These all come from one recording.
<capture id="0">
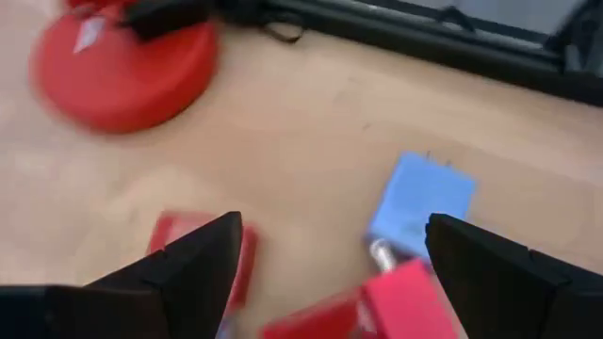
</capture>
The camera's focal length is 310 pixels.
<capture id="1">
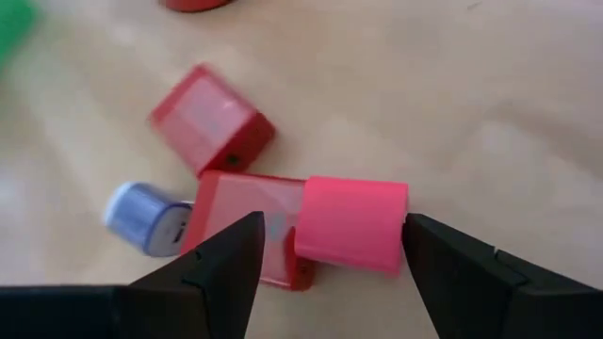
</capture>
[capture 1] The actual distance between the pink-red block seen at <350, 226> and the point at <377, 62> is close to 3.9 inches.
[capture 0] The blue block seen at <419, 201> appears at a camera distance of 6.5 inches.
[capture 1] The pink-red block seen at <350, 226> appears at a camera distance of 4.1 inches.
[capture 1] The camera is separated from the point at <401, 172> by 5.4 inches.
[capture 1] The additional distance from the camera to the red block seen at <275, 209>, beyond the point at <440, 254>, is 1.7 inches.
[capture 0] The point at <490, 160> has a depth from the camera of 7.8 inches.
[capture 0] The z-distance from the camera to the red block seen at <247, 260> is 7.2 inches.
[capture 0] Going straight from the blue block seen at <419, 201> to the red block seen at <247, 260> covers 4.1 inches.
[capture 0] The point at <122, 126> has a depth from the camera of 9.0 inches.
